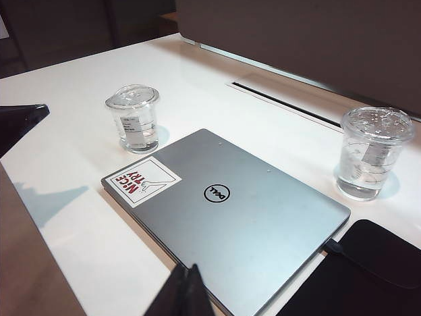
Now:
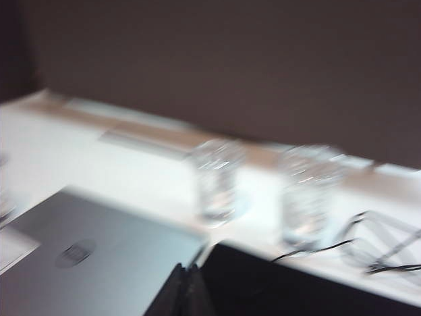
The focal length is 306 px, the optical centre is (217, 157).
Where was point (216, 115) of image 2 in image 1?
[362, 77]
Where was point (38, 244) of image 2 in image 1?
[179, 178]
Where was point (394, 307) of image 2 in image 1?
out of view
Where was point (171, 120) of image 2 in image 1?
[305, 76]
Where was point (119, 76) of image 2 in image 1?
[259, 22]
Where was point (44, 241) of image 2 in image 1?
[186, 176]
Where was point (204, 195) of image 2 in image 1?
[351, 165]
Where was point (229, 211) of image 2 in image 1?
[373, 188]
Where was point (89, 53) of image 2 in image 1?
out of view
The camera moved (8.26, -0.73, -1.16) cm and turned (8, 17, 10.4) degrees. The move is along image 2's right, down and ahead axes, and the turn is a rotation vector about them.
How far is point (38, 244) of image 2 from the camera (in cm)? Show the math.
Same point in image 1: (179, 178)
Lens distortion: small
Corrected for the turn = (179, 178) rotated by (-8, -17, -10.4) degrees = (88, 242)
Disparity in x = 88 − 38 = 50 px
Pixels from centre = 88 − 217 = -129 px
Depth = (focal length × move right − pixels from centre × move ahead) ÷ disparity = (306 × 8.26 − (-129) × (-1.16)) ÷ 50 = (2527.56 − 149.64) ÷ 50 = 2377.92 ÷ 50 = 47.6 cm
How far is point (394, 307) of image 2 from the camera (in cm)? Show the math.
Same point in image 1: out of view, so can't triangulate
Depth ≈ 39.2 cm
